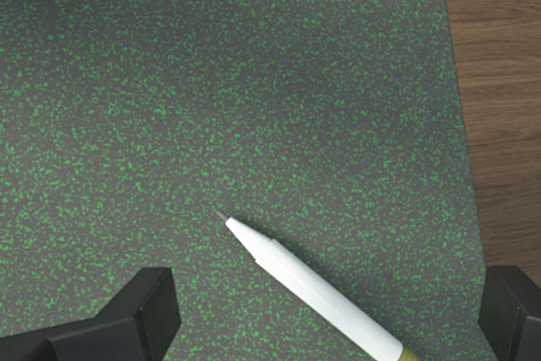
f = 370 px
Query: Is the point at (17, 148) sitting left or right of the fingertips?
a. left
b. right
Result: a
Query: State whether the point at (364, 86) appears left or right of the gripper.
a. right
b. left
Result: a
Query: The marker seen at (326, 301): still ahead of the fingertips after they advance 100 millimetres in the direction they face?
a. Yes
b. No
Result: b
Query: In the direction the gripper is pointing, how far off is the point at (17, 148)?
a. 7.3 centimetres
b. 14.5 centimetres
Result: a
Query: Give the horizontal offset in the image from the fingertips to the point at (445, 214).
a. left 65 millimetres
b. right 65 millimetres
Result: b
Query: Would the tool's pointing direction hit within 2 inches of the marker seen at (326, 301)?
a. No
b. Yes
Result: b
